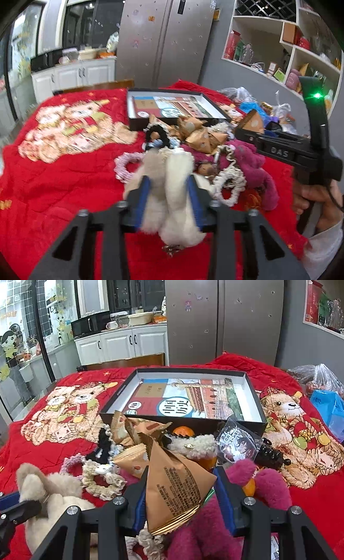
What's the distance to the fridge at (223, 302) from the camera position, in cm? ~91.0 cm
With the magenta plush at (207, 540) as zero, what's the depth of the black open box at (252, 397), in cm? ~21.3 cm
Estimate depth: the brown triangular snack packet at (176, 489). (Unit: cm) ~8.8 cm
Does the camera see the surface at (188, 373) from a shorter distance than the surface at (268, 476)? nope
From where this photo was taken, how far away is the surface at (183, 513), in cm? ~8.9 cm
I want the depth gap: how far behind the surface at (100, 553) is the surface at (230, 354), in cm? ~46.3 cm
